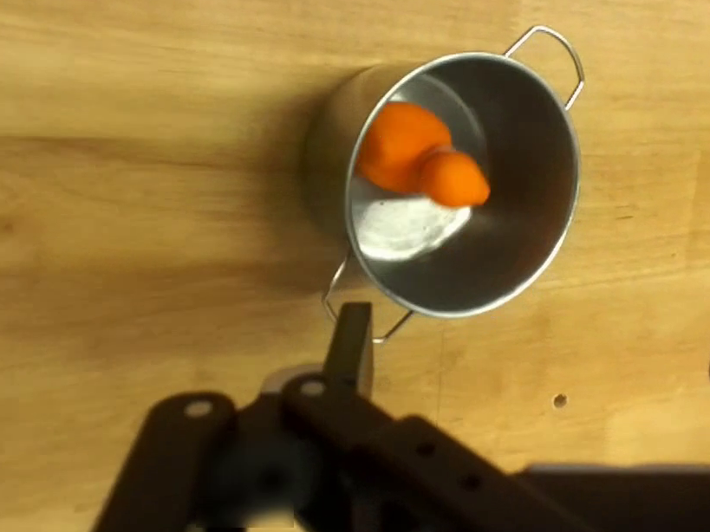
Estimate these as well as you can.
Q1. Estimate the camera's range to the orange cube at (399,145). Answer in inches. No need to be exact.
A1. Approx. 9in

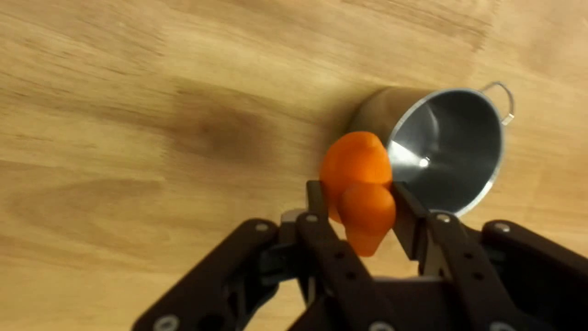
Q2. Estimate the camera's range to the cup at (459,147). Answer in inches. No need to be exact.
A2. Approx. 11in

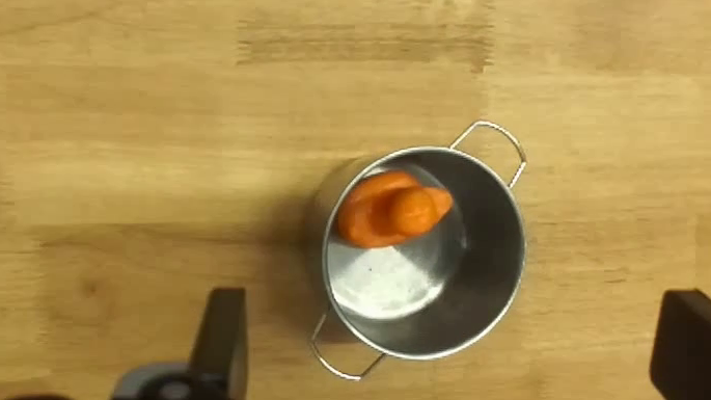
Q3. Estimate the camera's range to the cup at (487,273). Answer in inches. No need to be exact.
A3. Approx. 15in

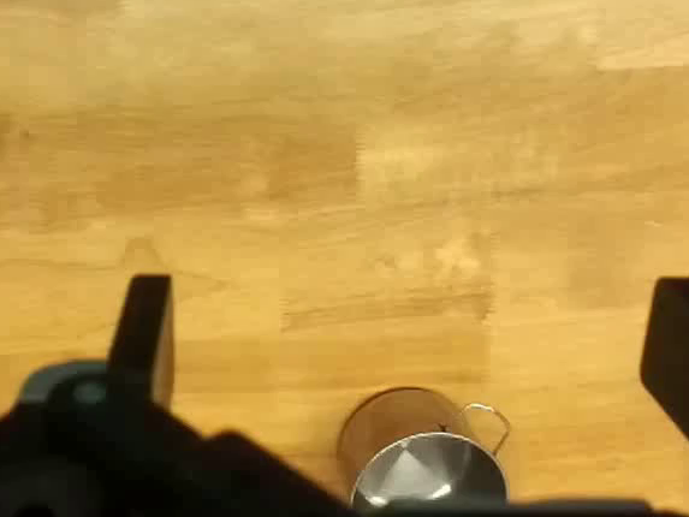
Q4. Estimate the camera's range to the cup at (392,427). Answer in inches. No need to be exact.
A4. Approx. 21in

